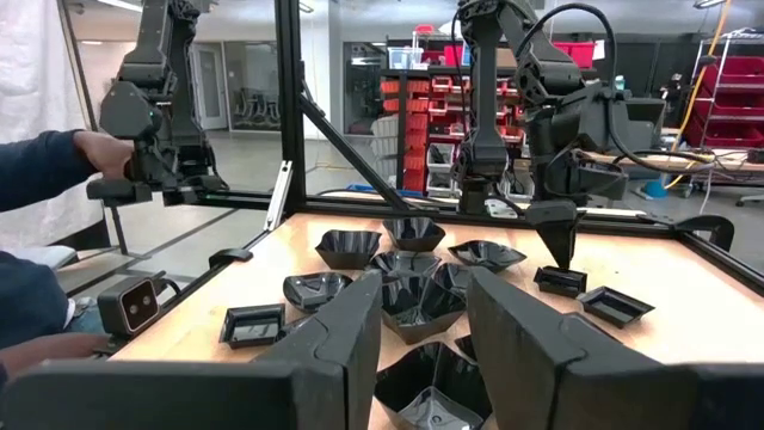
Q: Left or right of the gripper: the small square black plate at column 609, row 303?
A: Right
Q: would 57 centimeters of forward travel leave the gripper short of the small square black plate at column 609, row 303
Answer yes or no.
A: No
